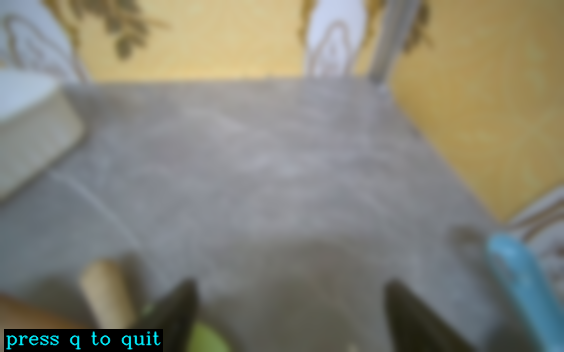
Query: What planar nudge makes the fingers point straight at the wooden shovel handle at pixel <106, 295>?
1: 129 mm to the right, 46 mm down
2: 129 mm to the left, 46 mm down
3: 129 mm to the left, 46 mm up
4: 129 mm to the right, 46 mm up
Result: 2
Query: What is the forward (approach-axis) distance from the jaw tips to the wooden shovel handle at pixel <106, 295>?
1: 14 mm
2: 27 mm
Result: 2
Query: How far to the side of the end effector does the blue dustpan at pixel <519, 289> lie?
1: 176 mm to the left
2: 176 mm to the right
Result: 2
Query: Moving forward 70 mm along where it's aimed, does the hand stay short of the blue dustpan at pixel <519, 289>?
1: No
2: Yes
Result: 1
